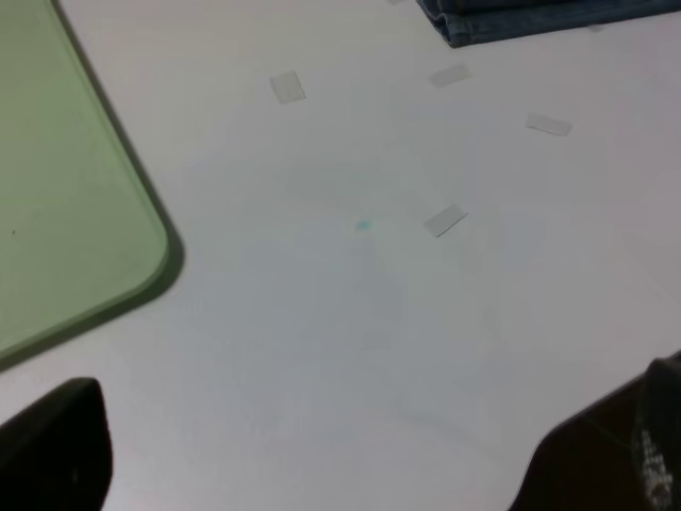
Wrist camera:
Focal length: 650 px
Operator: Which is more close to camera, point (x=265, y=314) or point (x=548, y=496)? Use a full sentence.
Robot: In the depth comparison of point (x=265, y=314) and point (x=548, y=496), the closer one is point (x=548, y=496).
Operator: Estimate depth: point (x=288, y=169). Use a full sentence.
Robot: The camera is separated from point (x=288, y=169) by 15.9 inches.
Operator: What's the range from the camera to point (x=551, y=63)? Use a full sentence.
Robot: The depth at point (x=551, y=63) is 17.9 inches.
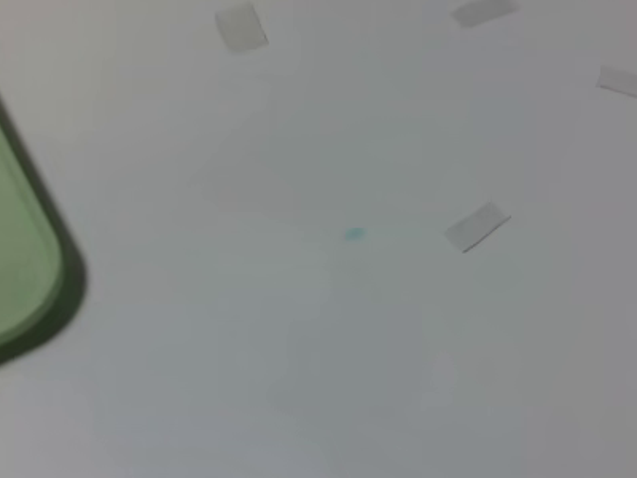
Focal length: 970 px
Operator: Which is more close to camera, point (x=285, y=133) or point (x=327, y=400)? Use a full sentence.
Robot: In the depth comparison of point (x=285, y=133) and point (x=327, y=400), the closer one is point (x=327, y=400).
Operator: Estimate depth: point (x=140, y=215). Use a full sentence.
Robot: The camera is separated from point (x=140, y=215) by 15.2 inches.
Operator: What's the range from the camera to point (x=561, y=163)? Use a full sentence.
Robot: The depth at point (x=561, y=163) is 15.9 inches.
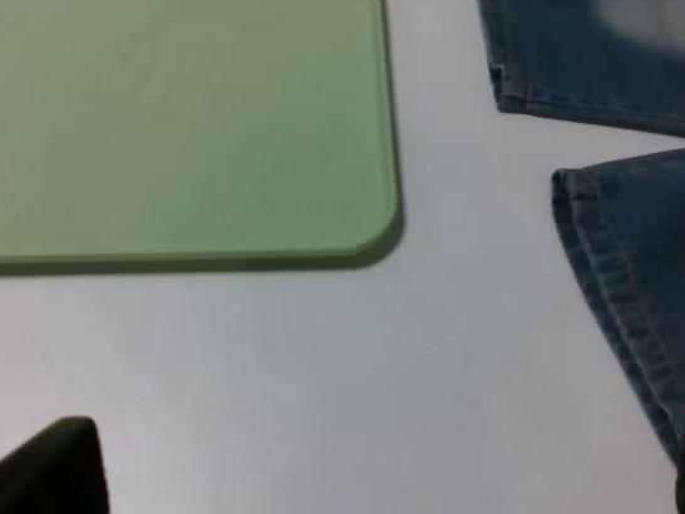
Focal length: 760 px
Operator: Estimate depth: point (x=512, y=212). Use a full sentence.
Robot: The camera is separated from point (x=512, y=212) by 15.2 inches.
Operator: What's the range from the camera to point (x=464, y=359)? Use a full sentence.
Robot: The depth at point (x=464, y=359) is 13.5 inches.
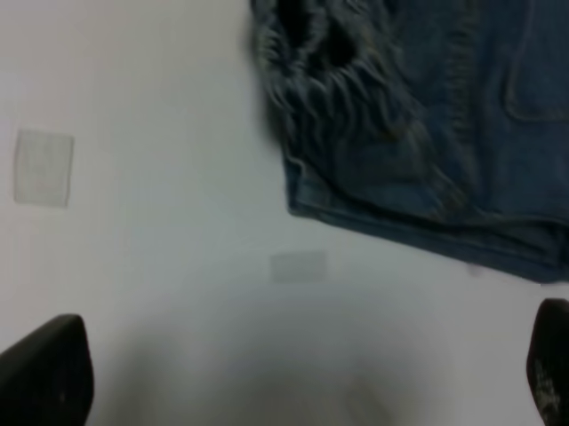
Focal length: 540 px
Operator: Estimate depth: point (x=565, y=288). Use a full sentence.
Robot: The camera is separated from point (x=565, y=288) by 9.2 inches.
